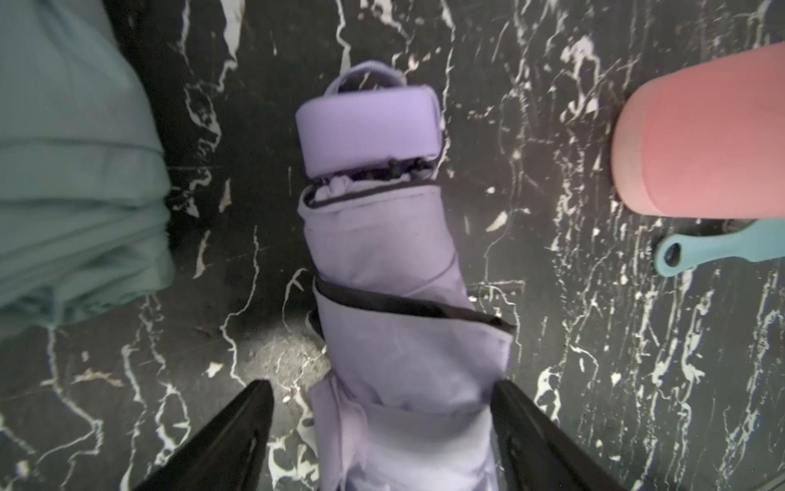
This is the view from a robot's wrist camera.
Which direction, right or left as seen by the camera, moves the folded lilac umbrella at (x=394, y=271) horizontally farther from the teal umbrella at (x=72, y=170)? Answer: right
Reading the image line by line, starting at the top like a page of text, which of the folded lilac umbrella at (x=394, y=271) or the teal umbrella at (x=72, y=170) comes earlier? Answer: the teal umbrella
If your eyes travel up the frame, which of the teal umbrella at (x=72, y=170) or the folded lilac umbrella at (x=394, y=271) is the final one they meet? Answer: the teal umbrella
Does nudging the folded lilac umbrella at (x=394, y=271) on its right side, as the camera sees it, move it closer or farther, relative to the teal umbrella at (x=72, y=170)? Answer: closer
